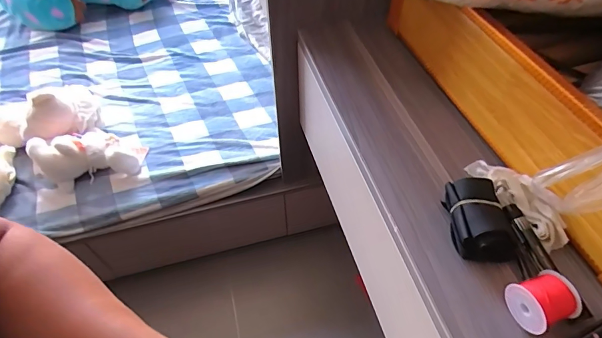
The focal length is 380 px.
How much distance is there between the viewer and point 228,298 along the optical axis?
120.3 cm

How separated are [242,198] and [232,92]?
36.7cm

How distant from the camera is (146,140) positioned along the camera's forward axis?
108.2cm

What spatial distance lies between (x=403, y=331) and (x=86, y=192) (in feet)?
2.79

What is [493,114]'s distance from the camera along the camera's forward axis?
50.1 cm

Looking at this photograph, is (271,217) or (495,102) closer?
(495,102)

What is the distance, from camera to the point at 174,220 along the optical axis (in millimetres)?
1015

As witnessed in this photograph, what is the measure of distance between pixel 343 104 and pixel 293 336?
0.84m

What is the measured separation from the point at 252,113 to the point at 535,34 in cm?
80.2

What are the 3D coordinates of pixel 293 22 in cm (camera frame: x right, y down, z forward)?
(-1.4, -26.4, 69.2)

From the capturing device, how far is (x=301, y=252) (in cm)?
122.5

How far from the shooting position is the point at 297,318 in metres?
1.18

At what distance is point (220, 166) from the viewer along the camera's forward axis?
40.20 inches

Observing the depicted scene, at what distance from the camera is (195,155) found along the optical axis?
1054mm

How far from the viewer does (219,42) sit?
1.37 meters

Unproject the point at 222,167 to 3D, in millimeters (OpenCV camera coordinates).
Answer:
(-208, -4, 1019)

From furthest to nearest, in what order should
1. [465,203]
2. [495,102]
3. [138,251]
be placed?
[138,251], [495,102], [465,203]

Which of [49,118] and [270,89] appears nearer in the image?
[49,118]

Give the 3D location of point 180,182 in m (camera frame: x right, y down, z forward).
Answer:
(-0.317, 0.036, 1.005)

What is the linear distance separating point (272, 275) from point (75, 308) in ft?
3.22

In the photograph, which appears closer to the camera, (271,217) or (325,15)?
(325,15)

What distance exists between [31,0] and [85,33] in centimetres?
16.7

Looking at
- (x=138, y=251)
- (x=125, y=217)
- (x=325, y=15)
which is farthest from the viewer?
(x=138, y=251)
